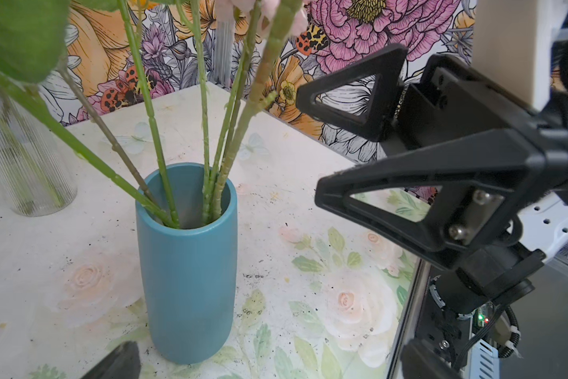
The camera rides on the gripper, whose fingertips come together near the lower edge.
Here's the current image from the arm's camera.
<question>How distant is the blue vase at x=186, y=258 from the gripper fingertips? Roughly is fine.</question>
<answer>approximately 11 cm</answer>
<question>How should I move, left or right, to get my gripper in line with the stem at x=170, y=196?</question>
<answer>left</answer>
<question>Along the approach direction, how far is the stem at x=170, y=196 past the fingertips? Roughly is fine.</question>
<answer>approximately 13 cm</answer>
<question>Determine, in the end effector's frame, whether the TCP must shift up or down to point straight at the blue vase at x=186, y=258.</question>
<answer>down</answer>
